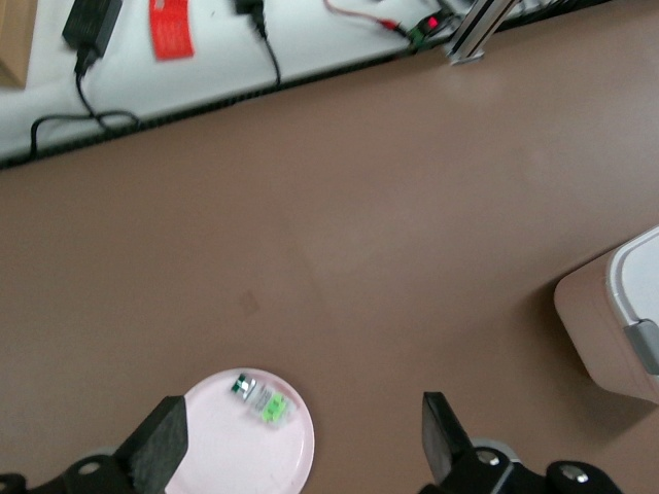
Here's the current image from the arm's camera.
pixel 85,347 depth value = 487 millimetres
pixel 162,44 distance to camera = 563 millimetres
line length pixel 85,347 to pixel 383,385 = 388 millimetres
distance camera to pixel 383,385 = 558 millimetres
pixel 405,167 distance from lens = 643 millimetres
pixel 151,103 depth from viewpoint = 561 millimetres
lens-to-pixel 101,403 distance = 478 millimetres
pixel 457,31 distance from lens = 675 millimetres
